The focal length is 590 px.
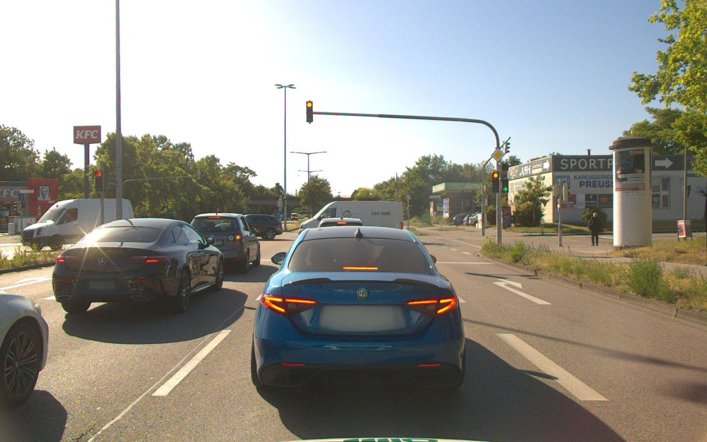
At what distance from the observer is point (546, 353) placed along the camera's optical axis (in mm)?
6847

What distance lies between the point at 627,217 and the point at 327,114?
486 inches

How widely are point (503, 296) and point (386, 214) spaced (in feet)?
86.3

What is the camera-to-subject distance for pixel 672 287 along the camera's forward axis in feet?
34.8

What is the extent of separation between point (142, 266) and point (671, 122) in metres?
16.0

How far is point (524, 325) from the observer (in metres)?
8.71

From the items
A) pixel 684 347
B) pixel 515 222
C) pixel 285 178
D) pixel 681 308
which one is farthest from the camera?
pixel 285 178

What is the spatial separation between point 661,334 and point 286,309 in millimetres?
5918

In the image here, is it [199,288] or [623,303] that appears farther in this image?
[199,288]

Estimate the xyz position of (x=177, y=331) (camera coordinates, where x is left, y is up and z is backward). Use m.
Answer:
(2.43, -1.46, -7.95)

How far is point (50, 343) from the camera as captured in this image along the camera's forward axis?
17.2ft

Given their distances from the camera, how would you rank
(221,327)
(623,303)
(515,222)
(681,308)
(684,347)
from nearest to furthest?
(684,347), (221,327), (681,308), (623,303), (515,222)

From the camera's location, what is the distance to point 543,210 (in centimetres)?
5802

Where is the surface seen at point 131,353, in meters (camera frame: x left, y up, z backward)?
(2.50, -1.42, -6.51)

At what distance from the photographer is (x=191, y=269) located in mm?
9835

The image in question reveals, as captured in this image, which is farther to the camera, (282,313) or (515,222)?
(515,222)

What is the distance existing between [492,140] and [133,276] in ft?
62.1

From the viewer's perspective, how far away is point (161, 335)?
25.3 feet

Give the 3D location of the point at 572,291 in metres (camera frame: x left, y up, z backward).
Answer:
(-4.68, -1.56, -13.07)

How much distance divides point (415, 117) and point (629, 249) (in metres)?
9.56

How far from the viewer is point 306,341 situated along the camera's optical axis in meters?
4.50

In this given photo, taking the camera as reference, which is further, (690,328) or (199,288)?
(199,288)

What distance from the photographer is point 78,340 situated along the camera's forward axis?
731 centimetres
